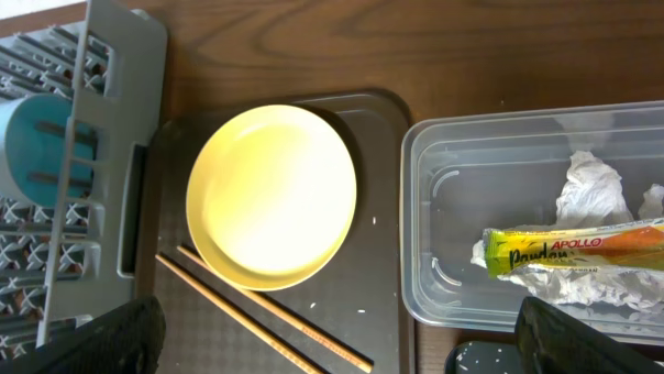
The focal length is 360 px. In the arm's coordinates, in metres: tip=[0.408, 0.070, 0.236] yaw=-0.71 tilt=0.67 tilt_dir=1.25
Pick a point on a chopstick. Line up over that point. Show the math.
Chopstick: pixel (300, 362)
Spot straight below the gripper: (411, 284)
Offset right in the image ≈ -0.107 m
Offset up in the image ≈ -0.076 m
Image right, in the arm's axes = (cos(yaw), sin(yaw)) = (cos(-0.71), sin(-0.71)) = (0.758, -0.652)
Image up, in the arm's axes = (-sin(yaw), cos(yaw)) = (0.652, 0.758)
Move = offset right · image right + offset up · image up = -0.107 · (0.758, -0.652) + (-0.076) · (0.652, 0.758) = (-0.131, 0.012) m
Goal = tip + move = (0.408, 0.070) + (-0.131, 0.012) = (0.277, 0.082) m
Length of the move = √((-0.131)² + 0.012²) = 0.132 m
Lined up already (within 0.02 m)? 0.132 ≥ 0.02, so no
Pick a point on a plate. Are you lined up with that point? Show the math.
Plate: pixel (270, 187)
Spot straight below the gripper: (411, 284)
Offset right in the image ≈ -0.143 m
Offset up in the image ≈ 0.094 m
Image right, in the arm's axes = (cos(yaw), sin(yaw)) = (cos(-0.71), sin(-0.71)) = (0.758, -0.652)
Image up, in the arm's axes = (-sin(yaw), cos(yaw)) = (0.652, 0.758)
Move = offset right · image right + offset up · image up = -0.143 · (0.758, -0.652) + 0.094 · (0.652, 0.758) = (-0.047, 0.164) m
Goal = tip + move = (0.408, 0.070) + (-0.047, 0.164) = (0.361, 0.234) m
Length of the move = √((-0.047)² + 0.164²) = 0.171 m
Lined up (within 0.02 m)? 0.171 ≥ 0.02, so no
